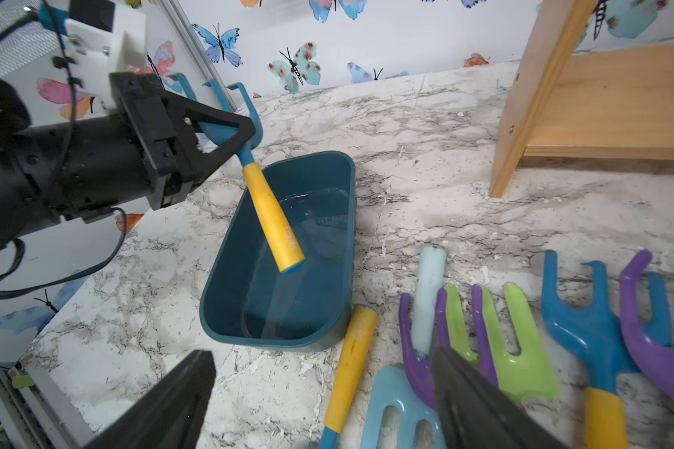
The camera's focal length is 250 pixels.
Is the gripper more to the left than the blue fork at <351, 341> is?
yep
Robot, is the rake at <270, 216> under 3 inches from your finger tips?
nope
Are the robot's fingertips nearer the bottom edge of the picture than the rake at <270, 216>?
yep
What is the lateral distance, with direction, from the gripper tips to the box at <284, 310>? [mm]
left by 39 millimetres
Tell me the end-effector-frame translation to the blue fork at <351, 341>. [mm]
right by 33 millimetres, down by 113 millimetres and forward by 105 millimetres
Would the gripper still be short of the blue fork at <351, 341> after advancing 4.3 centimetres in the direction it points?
yep
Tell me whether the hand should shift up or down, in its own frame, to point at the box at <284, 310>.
down
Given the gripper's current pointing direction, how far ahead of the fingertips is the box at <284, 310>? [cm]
16.6 centimetres
